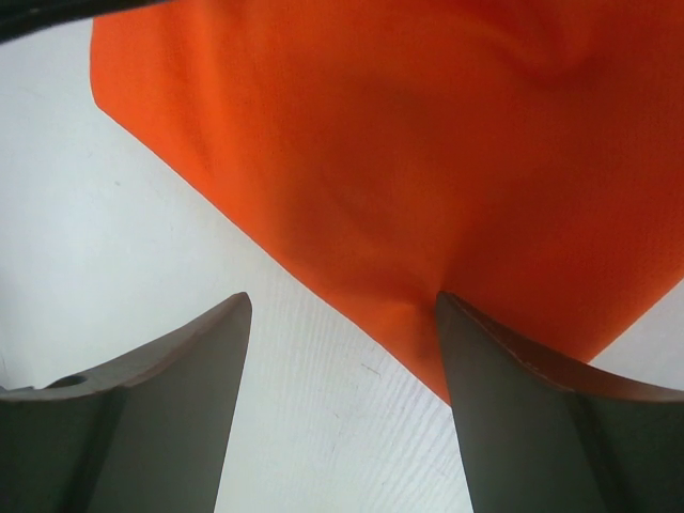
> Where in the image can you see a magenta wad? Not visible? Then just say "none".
none
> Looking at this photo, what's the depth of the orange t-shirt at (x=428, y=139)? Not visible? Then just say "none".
134mm, roughly.
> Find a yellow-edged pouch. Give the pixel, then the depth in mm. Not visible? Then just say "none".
none
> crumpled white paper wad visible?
No
